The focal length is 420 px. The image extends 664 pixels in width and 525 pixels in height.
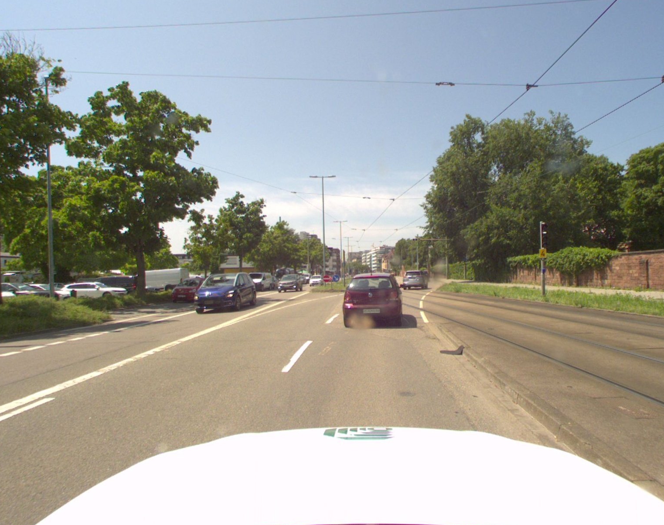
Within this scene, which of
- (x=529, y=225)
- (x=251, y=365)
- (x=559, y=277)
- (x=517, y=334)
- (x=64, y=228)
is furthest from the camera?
(x=529, y=225)

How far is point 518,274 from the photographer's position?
38.3 meters

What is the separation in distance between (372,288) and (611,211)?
221 ft

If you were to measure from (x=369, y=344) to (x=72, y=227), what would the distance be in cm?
1739

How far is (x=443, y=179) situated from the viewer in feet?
144

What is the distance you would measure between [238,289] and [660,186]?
231 feet

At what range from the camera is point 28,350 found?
9722 mm

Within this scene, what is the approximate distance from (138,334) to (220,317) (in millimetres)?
3883

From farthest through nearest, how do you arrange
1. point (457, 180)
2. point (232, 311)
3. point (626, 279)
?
point (457, 180) → point (626, 279) → point (232, 311)

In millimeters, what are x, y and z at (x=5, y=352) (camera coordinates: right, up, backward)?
(-7117, -1948, -9616)

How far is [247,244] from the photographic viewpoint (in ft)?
144

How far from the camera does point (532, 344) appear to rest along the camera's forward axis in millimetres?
7807

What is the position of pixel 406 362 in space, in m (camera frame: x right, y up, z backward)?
(1.25, -1.63, -6.96)

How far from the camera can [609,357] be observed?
21.1 feet

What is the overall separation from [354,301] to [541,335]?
4498 millimetres

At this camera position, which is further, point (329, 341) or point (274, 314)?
point (274, 314)

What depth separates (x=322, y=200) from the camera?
38173 mm

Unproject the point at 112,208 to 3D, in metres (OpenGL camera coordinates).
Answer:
(-13.48, 3.25, -26.80)

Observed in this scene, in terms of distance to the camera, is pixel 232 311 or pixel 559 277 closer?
pixel 232 311

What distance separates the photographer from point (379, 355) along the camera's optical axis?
7.55 meters

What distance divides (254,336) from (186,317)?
22.0ft

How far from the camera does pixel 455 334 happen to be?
29.7 ft

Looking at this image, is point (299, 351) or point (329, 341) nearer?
point (299, 351)
